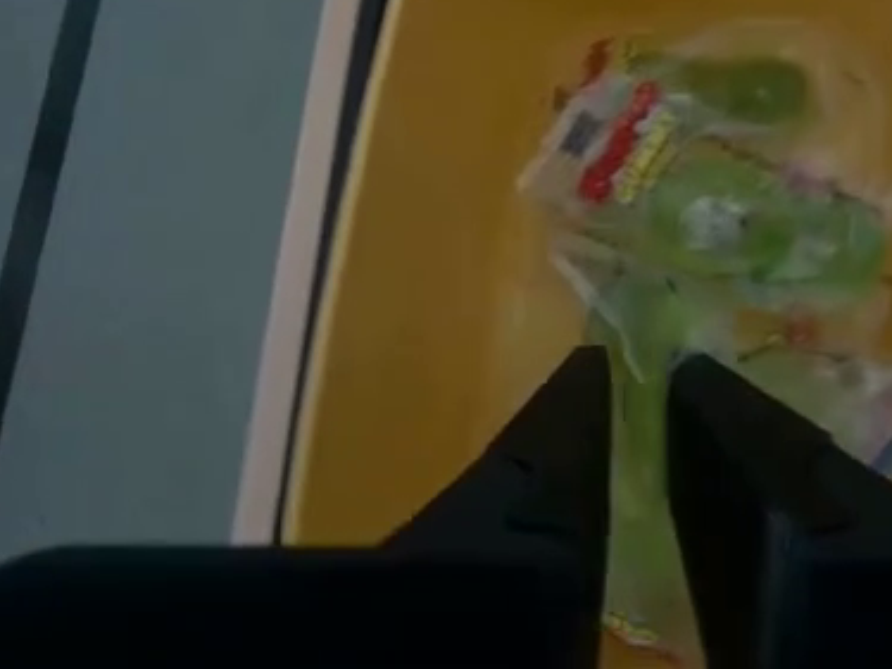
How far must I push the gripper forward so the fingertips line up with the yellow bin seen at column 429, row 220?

approx. 44 mm

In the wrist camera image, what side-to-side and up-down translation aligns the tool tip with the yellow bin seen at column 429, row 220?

34 mm to the left, 10 mm up

